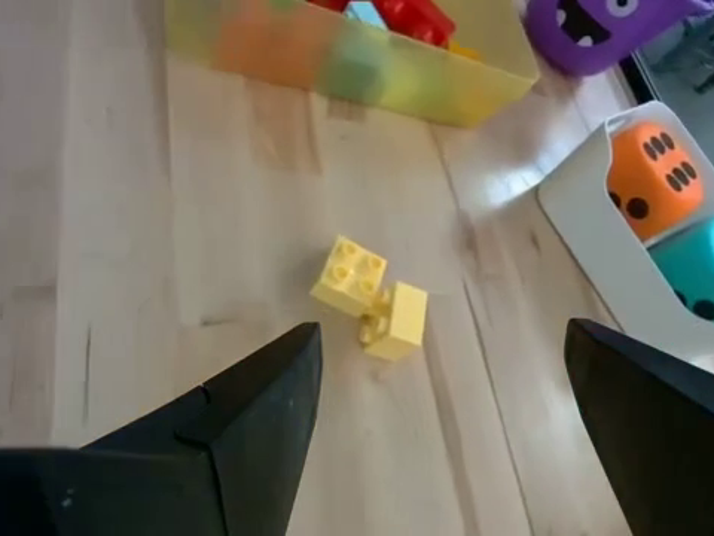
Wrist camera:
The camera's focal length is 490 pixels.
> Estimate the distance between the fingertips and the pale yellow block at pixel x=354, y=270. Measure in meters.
Estimated at 0.155 meters.
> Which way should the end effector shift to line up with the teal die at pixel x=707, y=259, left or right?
I'm going with right.
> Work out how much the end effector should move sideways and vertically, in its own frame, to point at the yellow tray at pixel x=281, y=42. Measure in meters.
The gripper should go 0.086 meters to the left and 0.078 meters up.
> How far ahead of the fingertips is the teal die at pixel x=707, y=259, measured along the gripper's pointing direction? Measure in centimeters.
That'd be 22.8 centimeters.
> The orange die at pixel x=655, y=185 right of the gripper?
Yes
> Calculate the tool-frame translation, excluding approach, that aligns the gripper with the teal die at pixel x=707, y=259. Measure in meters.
In the tool frame, pointing the fingers straight at the teal die at pixel x=707, y=259 calls for a shift of 0.202 meters to the right and 0.062 meters down.
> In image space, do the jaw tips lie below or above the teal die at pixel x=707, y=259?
In the frame, the jaw tips are below the teal die at pixel x=707, y=259.
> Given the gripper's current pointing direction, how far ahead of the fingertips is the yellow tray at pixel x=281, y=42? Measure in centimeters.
About 21.6 centimeters along the axis.
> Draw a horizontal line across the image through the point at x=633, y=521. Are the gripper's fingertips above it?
Yes.
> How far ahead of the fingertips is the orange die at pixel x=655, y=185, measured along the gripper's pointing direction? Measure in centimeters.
About 25.5 centimeters.
